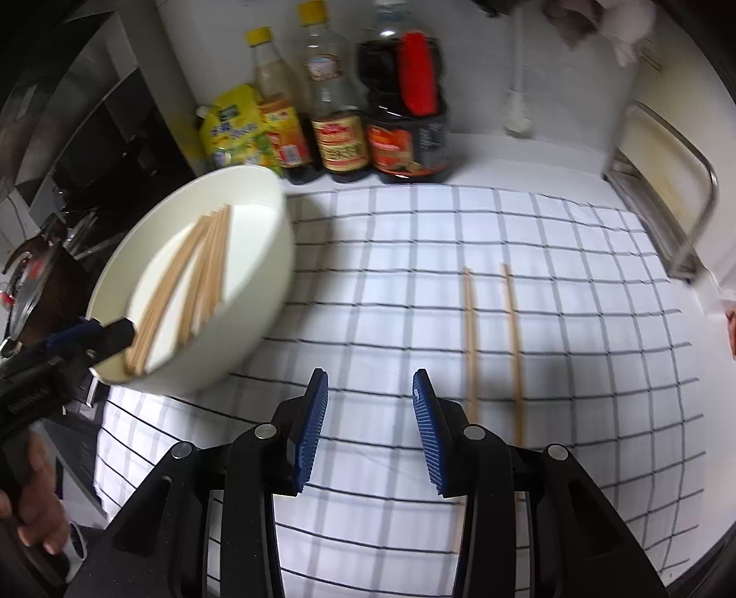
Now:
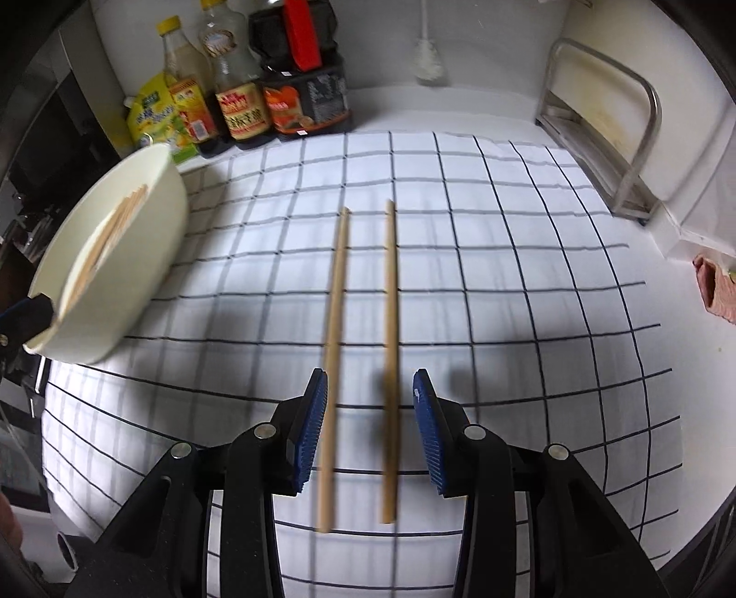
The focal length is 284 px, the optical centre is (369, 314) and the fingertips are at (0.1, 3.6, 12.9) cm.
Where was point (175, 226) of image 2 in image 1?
[289, 263]
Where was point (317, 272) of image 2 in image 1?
[450, 331]
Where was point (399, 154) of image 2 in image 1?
[507, 215]
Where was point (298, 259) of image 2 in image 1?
[429, 316]
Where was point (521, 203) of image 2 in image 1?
[604, 271]
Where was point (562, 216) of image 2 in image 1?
[634, 284]
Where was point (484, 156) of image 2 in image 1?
[573, 221]
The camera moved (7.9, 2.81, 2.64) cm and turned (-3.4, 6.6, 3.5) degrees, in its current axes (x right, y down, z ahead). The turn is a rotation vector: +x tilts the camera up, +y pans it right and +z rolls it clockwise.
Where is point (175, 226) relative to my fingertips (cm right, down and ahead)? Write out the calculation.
In image 1: (289, 263)
Lens distortion: too large to triangulate
Estimated depth ≈ 21.3 cm
Right of the camera ≈ -18.5 cm
Down from the camera ≈ -8.3 cm
Offset = (right, down, depth) - fingertips = (-18.5, -8.3, 21.3) - (0.1, 3.6, 12.9) = (-18.6, -11.9, 8.4) cm
Between the fingers? no
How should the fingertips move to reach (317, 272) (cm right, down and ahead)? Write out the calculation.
In image 1: (450, 331)
Lens distortion: small
With the camera's turn undone = (450, 331) rotated by (3.4, -6.6, -3.5) degrees = (416, 310)
Disparity in x = 416 - 317 = 99 px
Pixels from centre = 416 - 369 = 47 px
Depth = (focal length * move right - pixels from centre * move ahead) / disparity = (284 * 7.9 - 47 * 2.64) / 99 = (2243.6 - 124.08) / 99 = 2119.52 / 99 = 21.4 cm
Right of the camera = (x - centre x) * depth / focal length = (317 - 369) * 21.4 / 284 = -3.9 cm
Down from the camera = (y - centre y) * depth / focal length = (272 - 314) * 21.4 / 284 = -3.2 cm
Offset = (right, down, depth) - fingertips = (-3.9, -3.2, 21.4) - (0.1, 3.6, 12.9) = (-4.0, -6.8, 8.5) cm
Between the fingers? no
